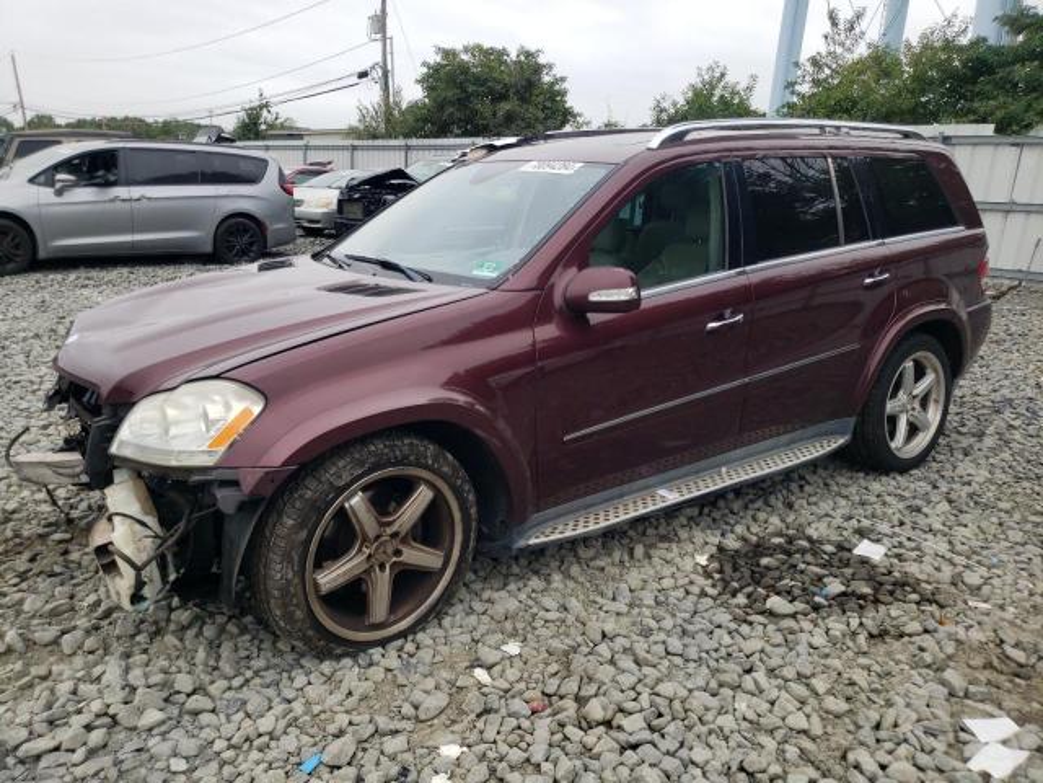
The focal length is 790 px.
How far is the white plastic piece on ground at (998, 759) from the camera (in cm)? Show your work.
Edges: (966, 766), (1029, 753)
Physical size ≈ 18.5 cm
Apparent size = sqrt((1029 - 966)^2 + (766 - 753)^2) = 64 px
Depth = focal length * physical size / apparent size = 790 * 18.5 / 64 = 228.4 cm
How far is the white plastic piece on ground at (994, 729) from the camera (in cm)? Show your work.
Edges: (967, 730), (1020, 728)
Physical size ≈ 16.1 cm
Apparent size = sqrt((1020 - 967)^2 + (730 - 728)^2) = 53 px
Depth = focal length * physical size / apparent size = 790 * 16.1 / 53 = 240.0 cm
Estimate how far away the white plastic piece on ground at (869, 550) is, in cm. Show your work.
Edges: (856, 545), (884, 556)
Physical size ≈ 13.4 cm
Apparent size = sqrt((884 - 856)^2 + (556 - 545)^2) = 30 px
Depth = focal length * physical size / apparent size = 790 * 13.4 / 30 = 352.9 cm
